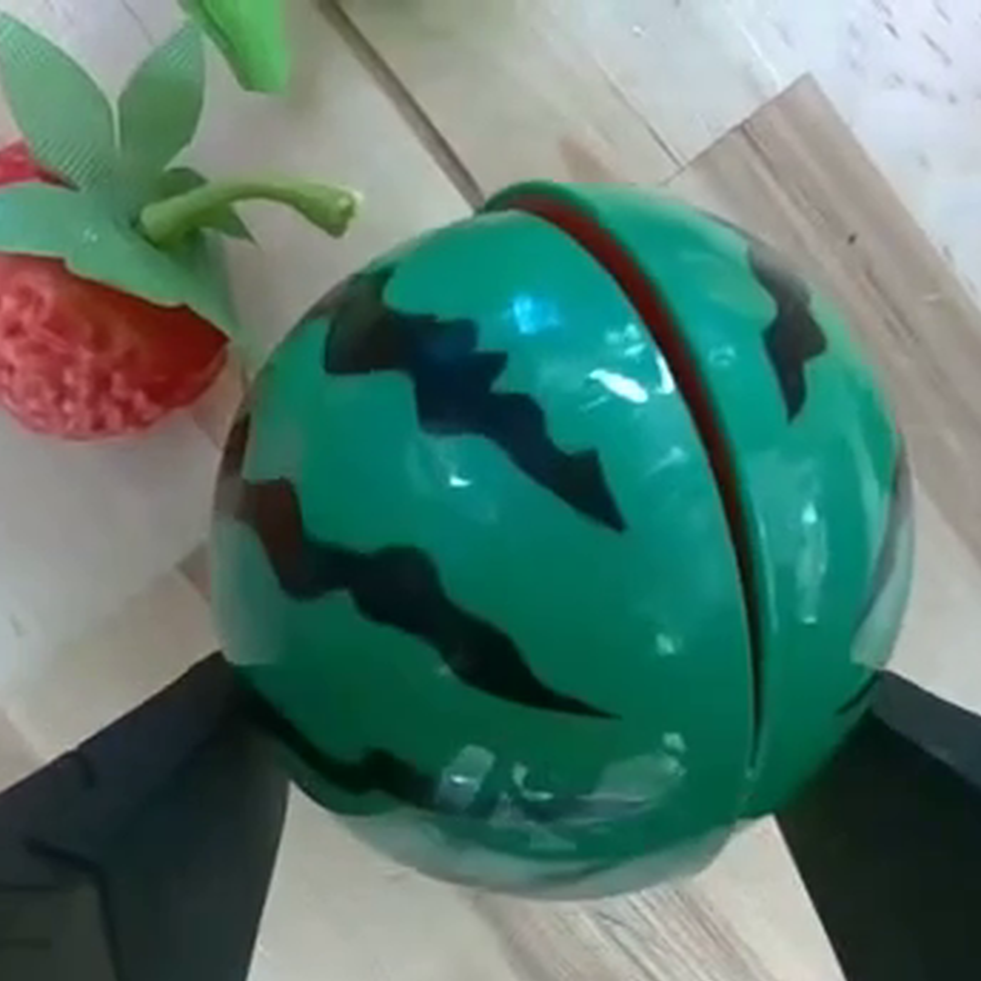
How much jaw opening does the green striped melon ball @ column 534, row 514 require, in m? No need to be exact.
Just about 0.06 metres.
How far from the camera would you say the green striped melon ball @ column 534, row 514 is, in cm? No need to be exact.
Approximately 7 centimetres.
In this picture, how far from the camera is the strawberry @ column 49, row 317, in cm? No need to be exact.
I'd say 9 centimetres.
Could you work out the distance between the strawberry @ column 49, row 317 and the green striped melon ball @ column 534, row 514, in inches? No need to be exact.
Just about 2 inches.
